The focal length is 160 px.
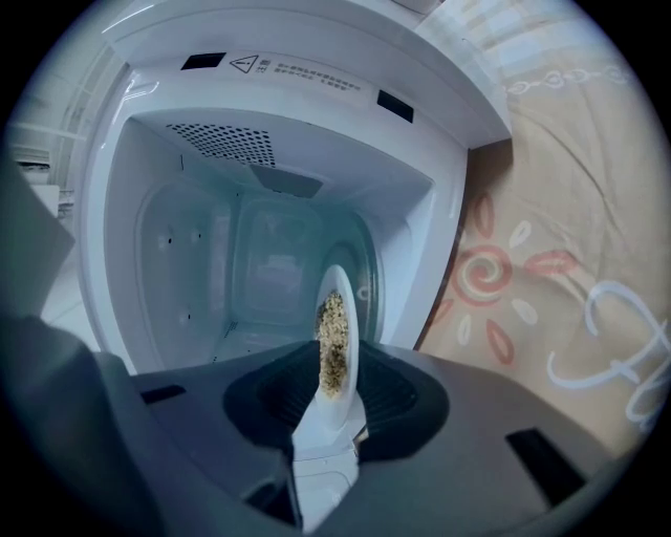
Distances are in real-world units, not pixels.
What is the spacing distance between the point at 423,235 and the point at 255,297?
13.29 inches

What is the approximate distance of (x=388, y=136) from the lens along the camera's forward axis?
6.2 cm

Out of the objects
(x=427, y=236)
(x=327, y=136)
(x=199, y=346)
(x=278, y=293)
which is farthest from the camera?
(x=278, y=293)

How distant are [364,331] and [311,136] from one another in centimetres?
13.0

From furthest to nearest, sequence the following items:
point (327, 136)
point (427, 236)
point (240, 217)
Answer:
1. point (240, 217)
2. point (427, 236)
3. point (327, 136)

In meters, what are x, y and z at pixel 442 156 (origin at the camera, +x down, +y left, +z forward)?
(-0.064, -0.062, 0.070)

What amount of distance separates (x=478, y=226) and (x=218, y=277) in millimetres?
356

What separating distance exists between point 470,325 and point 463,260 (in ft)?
0.154

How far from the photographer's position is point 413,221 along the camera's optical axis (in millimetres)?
90

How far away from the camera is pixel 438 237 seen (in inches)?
3.38

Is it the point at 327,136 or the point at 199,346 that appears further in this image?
the point at 199,346

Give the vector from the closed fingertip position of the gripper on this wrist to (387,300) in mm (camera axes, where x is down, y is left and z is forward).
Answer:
(-29, -44, 0)

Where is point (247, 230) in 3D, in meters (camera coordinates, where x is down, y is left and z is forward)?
(-0.072, 0.173, 0.288)

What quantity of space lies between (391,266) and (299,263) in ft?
0.805

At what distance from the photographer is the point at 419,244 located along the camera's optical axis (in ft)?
0.288

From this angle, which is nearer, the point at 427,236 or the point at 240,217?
the point at 427,236

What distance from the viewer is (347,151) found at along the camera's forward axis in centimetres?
7.2

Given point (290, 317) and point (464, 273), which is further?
point (290, 317)

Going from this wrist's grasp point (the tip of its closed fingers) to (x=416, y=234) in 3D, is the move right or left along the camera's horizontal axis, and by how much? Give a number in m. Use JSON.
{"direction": "right", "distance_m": 0.056}

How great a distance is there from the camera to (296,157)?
3.60 inches

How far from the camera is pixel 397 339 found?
102mm

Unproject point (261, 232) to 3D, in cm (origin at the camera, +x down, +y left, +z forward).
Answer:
(-6.9, 14.7, 29.6)

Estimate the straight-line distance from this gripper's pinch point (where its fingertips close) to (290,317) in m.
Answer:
0.266

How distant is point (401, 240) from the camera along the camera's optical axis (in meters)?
0.100

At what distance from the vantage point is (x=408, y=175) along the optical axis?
0.251 feet

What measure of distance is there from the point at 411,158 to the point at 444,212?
3.7cm

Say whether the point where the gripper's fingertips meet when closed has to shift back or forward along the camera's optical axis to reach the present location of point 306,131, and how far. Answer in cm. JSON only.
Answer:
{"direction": "back", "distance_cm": 4.6}
